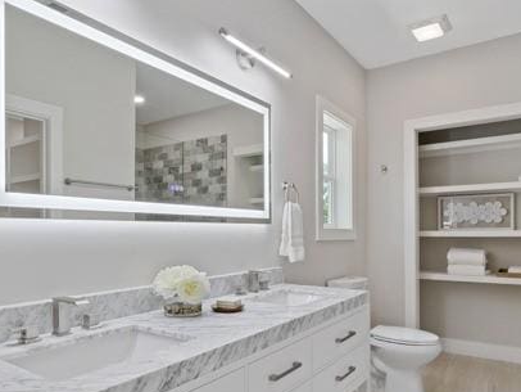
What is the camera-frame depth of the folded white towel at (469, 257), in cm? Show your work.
Opposite edges: (446, 256), (486, 257)
True size parallel to the image plane: about 33.9 cm
Size in pixels = sqrt((486 - 446)^2 + (257 - 256)^2) = 40 px
Focal length: about 410 px
Distance = focal length * true size / size in pixels = 410 * 33.9 / 40 = 347.5 cm
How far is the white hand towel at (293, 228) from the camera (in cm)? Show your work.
Opposite edges: (291, 201), (291, 262)
True size parallel to the image plane: about 35.0 cm
Size in pixels = 262 - 201 = 61 px
Distance = focal length * true size / size in pixels = 410 * 35.0 / 61 = 235.2 cm
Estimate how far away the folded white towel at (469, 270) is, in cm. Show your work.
Opposite edges: (446, 269), (487, 271)
True size parallel to the image plane: about 33.7 cm
Size in pixels = sqrt((487 - 446)^2 + (271 - 269)^2) = 41 px
Distance = focal length * true size / size in pixels = 410 * 33.7 / 41 = 337.0 cm
